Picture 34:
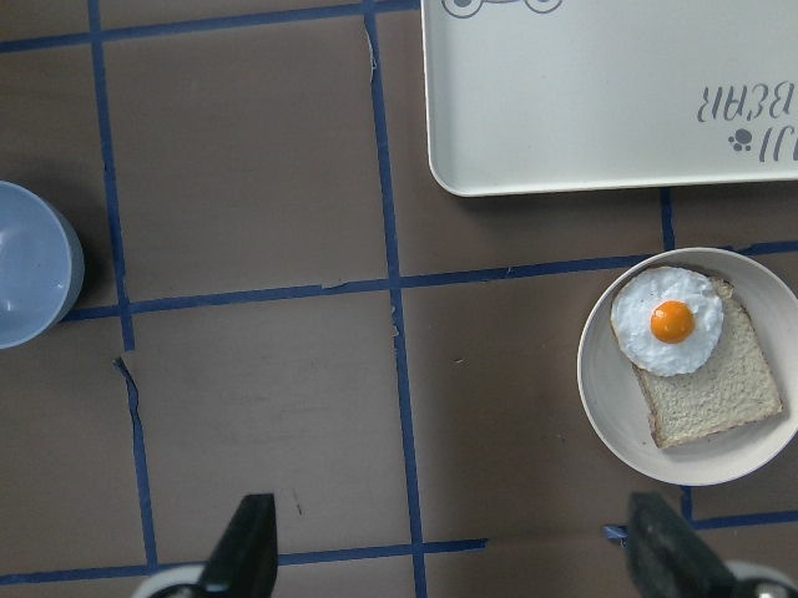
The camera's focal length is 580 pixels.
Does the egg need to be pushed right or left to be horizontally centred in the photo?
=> Left
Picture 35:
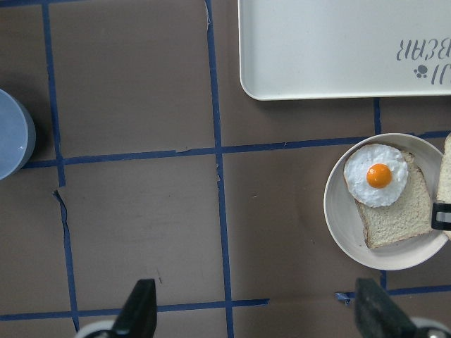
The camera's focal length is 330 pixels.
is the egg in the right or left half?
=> Right
